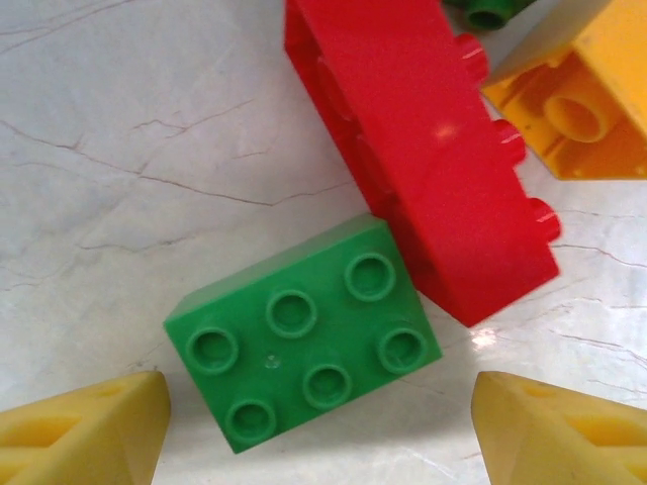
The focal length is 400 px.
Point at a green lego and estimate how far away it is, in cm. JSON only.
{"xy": [284, 341], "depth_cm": 7.6}
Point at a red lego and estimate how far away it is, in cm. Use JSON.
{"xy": [387, 75], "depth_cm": 6.0}
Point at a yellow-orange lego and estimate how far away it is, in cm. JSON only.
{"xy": [571, 86], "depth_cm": 7.2}
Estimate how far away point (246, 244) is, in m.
0.094
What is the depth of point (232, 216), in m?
0.092
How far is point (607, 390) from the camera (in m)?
0.109
